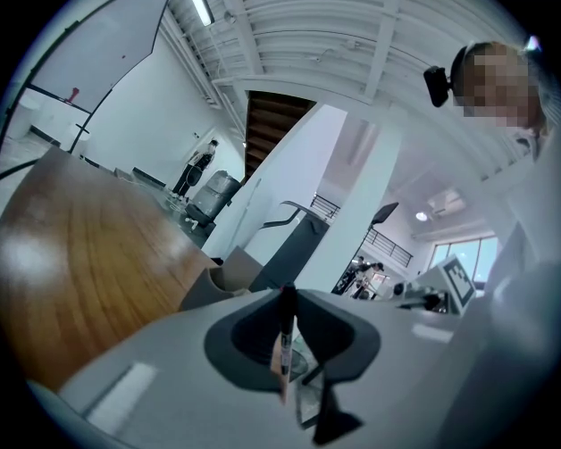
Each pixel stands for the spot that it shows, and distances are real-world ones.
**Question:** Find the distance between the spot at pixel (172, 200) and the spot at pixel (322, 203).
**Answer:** About 578cm.

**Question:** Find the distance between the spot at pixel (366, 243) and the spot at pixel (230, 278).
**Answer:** About 705cm.

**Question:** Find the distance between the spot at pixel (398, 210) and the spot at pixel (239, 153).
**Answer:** About 762cm.

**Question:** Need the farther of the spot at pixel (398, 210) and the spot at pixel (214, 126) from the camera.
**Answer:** The spot at pixel (398, 210).

